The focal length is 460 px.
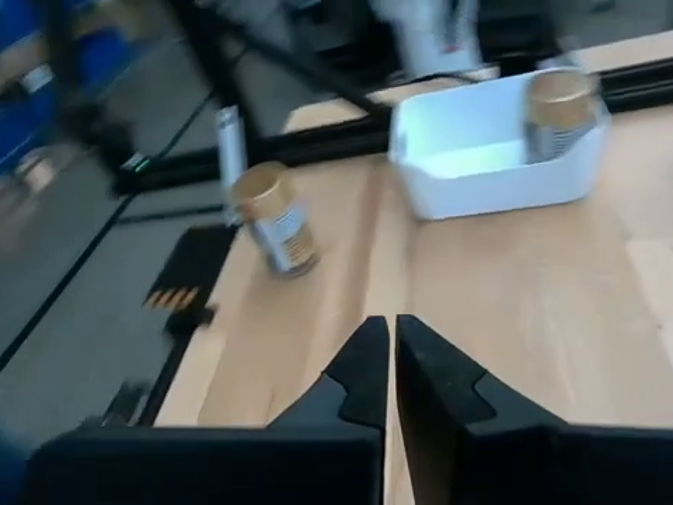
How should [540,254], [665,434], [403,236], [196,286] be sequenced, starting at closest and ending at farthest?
[665,434] < [540,254] < [403,236] < [196,286]

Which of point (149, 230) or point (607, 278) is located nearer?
point (607, 278)

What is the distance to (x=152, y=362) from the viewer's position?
5.578ft

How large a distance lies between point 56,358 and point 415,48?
6.942ft

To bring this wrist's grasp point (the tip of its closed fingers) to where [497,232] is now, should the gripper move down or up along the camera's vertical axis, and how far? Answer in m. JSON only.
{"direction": "up", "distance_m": 0.039}

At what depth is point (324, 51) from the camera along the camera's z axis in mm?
2735

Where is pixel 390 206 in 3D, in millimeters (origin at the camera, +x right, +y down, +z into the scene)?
(63, -53, 528)

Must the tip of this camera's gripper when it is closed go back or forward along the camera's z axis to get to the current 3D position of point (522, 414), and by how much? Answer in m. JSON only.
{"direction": "back", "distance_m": 0.049}

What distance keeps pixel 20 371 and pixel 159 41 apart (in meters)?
4.054

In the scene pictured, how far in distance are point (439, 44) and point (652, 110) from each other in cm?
180.3

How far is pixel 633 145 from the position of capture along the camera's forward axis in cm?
47.9

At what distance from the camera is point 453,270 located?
0.432m

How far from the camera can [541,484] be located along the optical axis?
0.039m

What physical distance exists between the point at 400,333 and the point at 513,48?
0.497m

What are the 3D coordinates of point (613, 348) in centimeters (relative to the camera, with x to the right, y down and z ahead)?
(20.6, 7.1, 33.0)

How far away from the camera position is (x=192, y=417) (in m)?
0.404

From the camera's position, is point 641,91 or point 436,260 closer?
point 436,260

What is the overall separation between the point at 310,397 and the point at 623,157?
522 mm

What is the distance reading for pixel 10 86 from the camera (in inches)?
120.99

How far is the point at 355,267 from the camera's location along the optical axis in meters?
0.476

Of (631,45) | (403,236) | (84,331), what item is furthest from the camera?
(84,331)

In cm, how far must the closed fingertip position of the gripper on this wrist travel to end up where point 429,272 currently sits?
34.0

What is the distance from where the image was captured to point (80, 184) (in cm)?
317.2

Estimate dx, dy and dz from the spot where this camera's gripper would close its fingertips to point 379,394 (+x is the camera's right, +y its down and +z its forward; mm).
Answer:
(-7, 2, -43)

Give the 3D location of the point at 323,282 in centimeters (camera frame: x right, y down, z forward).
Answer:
(-1.4, 3.2, 47.4)

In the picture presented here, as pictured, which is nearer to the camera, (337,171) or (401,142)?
(401,142)

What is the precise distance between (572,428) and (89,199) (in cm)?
334.2
